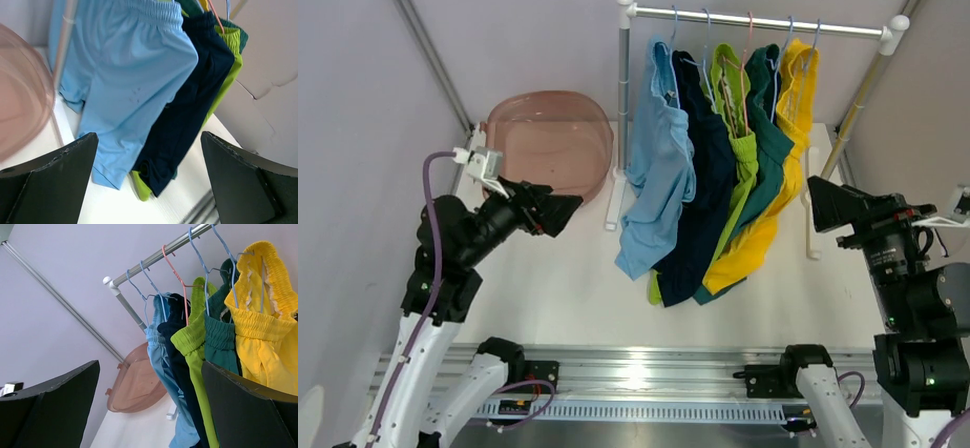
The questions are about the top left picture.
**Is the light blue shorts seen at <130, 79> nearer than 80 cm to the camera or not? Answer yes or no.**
Yes

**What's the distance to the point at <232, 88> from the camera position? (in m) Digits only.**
0.845

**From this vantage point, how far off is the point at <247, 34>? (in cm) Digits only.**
39.7

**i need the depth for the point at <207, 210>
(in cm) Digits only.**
54.7

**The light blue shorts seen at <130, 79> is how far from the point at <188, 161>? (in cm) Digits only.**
36.5

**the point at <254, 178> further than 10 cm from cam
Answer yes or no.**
No

